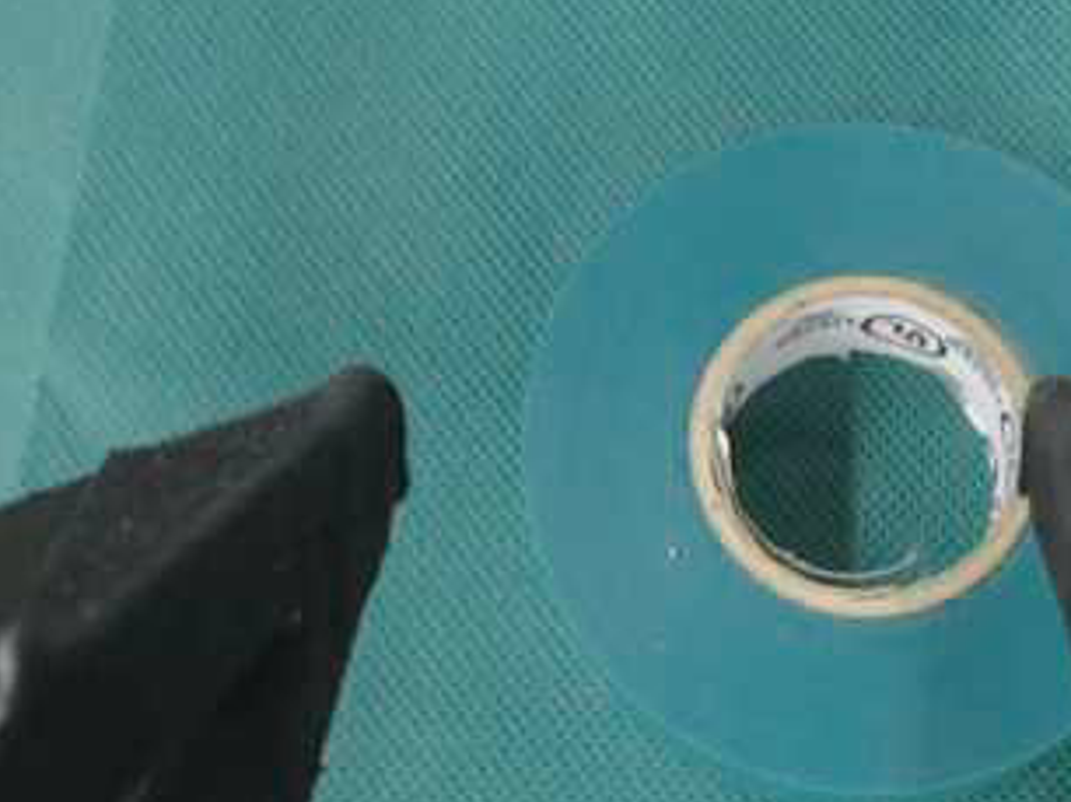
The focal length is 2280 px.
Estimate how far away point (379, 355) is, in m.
0.26
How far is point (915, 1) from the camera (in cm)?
27.4
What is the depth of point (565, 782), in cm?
24.4
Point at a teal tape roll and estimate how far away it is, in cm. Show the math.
Pixel: (929, 250)
Edges: (722, 763), (963, 146)
Size in the image = √((963 - 722)² + (763 - 146)²) = 662 px
Real size ≈ 7.2 cm
Depth = focal length · real size / size in the image = 2280 · 7.2 / 662 = 24.8 cm
